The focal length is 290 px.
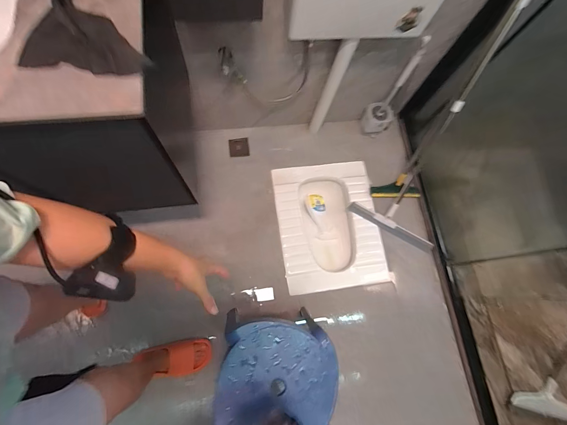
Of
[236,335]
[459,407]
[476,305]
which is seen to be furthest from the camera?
[476,305]

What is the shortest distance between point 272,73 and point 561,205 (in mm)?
1310

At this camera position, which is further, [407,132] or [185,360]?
[407,132]

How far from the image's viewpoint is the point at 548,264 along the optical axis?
1.281 metres

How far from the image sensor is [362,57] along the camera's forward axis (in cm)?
102.0

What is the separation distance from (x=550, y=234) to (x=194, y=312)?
156.3 cm

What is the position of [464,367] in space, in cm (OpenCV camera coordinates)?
(68.2, 58.6, 108.4)

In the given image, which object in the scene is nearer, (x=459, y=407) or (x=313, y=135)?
(x=459, y=407)

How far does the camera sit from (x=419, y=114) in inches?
51.10

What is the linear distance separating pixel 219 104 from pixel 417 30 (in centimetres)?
76.8

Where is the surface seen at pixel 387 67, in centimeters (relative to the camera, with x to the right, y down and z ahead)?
(38.2, -53.7, 106.0)

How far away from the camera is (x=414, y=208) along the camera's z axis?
1259 millimetres

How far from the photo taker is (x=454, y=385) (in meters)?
1.057

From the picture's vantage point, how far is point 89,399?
51.7 centimetres

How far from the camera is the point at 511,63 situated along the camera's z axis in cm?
108.4

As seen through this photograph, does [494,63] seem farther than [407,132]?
No

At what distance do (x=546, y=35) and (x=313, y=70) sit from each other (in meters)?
0.792

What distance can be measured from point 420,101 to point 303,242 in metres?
0.810

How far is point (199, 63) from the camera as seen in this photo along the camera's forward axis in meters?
0.941

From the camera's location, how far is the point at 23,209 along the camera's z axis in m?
0.270

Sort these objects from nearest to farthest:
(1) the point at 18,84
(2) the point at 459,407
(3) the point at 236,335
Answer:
(1) the point at 18,84 → (3) the point at 236,335 → (2) the point at 459,407

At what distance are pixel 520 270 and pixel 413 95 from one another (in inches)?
37.75

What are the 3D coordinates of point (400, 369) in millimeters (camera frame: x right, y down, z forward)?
(466, 627, 1143)
